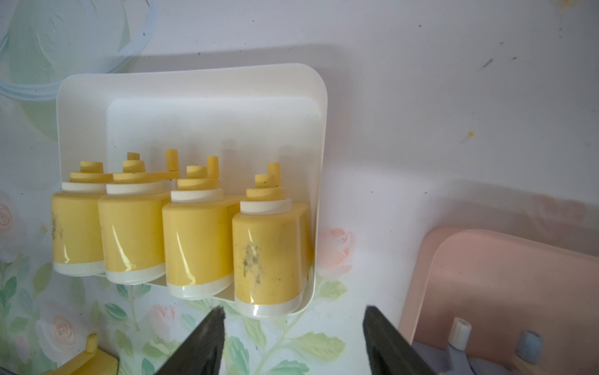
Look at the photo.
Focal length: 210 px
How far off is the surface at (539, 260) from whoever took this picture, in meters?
Around 0.166 meters.
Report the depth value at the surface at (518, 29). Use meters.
Around 0.159 meters.
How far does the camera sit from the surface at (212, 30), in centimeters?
Around 21.1 centimeters.
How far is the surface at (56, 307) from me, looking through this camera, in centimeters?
Around 30.0 centimeters.
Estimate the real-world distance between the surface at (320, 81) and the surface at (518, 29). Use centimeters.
Around 15.5 centimeters.
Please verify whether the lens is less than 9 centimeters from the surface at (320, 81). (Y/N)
N.
